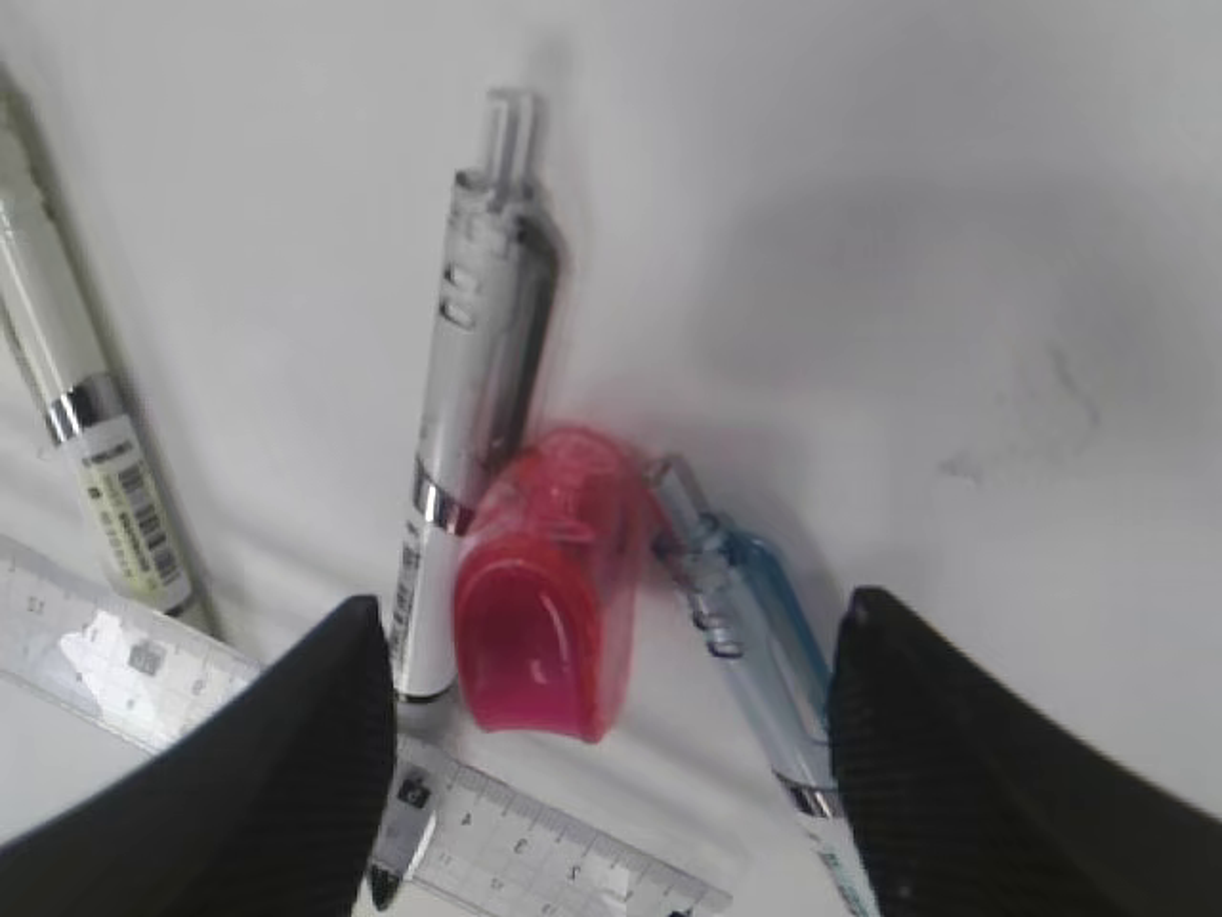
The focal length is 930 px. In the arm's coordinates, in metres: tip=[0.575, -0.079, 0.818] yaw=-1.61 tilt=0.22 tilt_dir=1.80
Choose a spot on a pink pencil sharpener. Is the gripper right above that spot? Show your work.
Pink pencil sharpener: pixel (545, 608)
Spot straight below the gripper: (606, 618)
Offset right in the image ≈ -0.006 m
Offset up in the image ≈ 0.007 m
Image right, in the arm's axes = (cos(yaw), sin(yaw)) = (cos(-1.61), sin(-1.61)) = (-0.039, -0.999)
Image up, in the arm's axes = (-sin(yaw), cos(yaw)) = (0.999, -0.039)
Move = offset right × image right + offset up × image up = -0.006 × (-0.039, -0.999) + 0.007 × (0.999, -0.039) = (0.007, 0.006) m
Goal = tip + move = (0.575, -0.079) + (0.007, 0.006) = (0.582, -0.073) m
Length of the move = √(0.007² + 0.006²) = 0.009 m
Lined up (within 0.02 m)? 0.009 < 0.02, so yes
